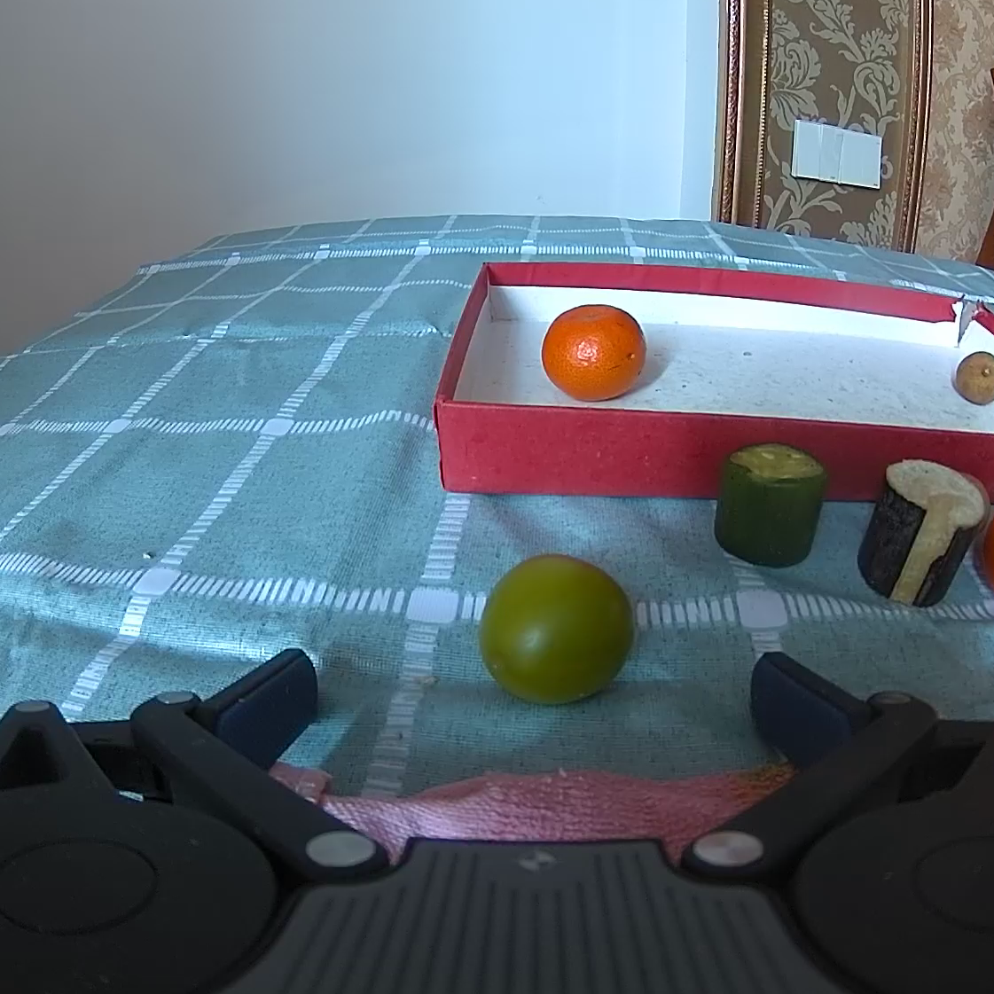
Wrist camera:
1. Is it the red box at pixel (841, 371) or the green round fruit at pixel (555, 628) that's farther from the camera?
the red box
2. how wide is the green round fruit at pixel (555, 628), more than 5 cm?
no
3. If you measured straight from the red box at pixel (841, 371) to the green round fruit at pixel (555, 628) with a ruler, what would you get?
~26.1 cm
